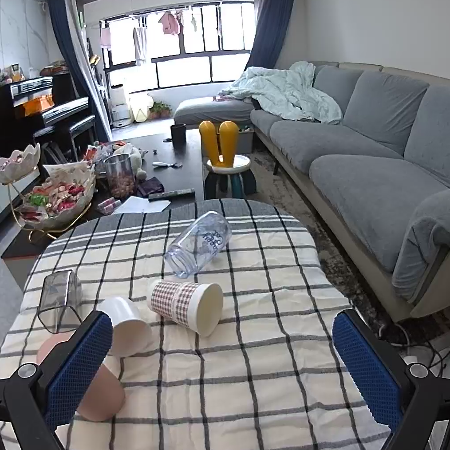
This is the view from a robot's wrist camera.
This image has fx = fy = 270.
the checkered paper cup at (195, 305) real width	6 cm
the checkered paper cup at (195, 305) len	10 cm
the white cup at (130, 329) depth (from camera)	31 cm
